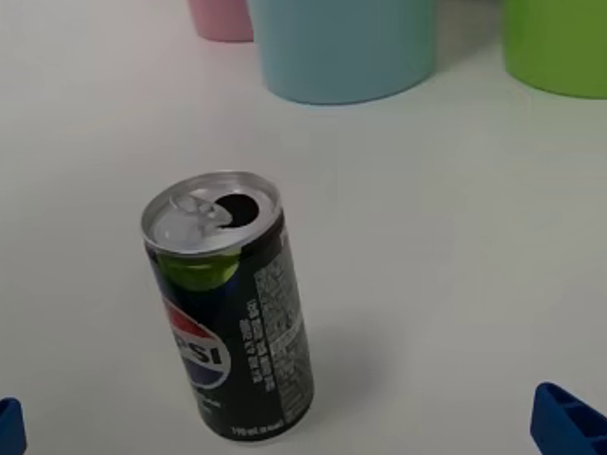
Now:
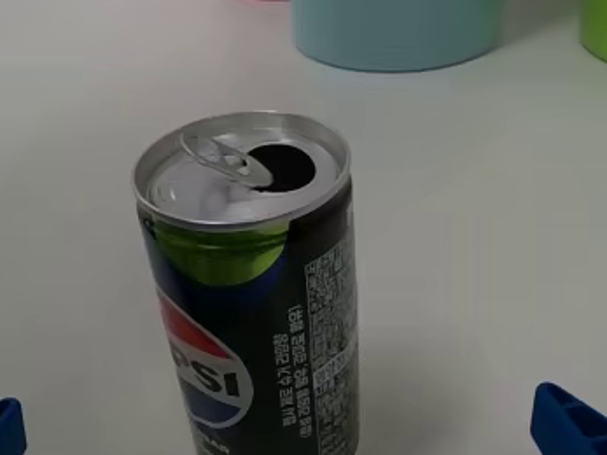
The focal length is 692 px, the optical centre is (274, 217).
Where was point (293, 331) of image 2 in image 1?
[252, 317]
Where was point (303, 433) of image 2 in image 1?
[268, 387]
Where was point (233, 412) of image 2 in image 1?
[219, 375]
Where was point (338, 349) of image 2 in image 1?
[286, 327]
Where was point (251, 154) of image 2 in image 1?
[216, 202]
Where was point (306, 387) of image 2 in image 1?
[266, 355]
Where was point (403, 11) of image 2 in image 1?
[349, 54]
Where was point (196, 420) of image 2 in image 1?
[195, 385]
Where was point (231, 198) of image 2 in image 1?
[205, 234]
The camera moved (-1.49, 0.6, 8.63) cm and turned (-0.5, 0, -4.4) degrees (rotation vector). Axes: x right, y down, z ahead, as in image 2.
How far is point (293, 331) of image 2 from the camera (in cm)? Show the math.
Match in image 1: (252, 317)
Lens distortion: small
Without the rotation = (252, 317) rotated by (0.5, 0, 4.4) degrees = (245, 309)
Disparity in x = 245 - 293 = -48 px
Pixels from centre = 245 - 274 = -29 px
Depth = (focal length × move right - pixels from centre × move ahead) / disparity = (692 × (-1.49) - (-29) × 8.63) / (-48) = (-1031.08 - (-250.27)) / (-48) = -780.81 / (-48) = 16.3 cm
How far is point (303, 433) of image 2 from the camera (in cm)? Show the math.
Match in image 1: (268, 387)
Lens distortion: small
Without the rotation = (268, 387) rotated by (0.5, 0, 4.4) degrees = (255, 380)
Disparity in y = 380 - 433 = -53 px
Pixels from centre = 380 - 217 = 163 px
Depth = (focal length × move down - pixels from centre × move ahead) / disparity = (692 × 0.6 - 163 × 8.63) / (-53) = (415.2 - 1406.69) / (-53) = -991.49 / (-53) = 18.7 cm
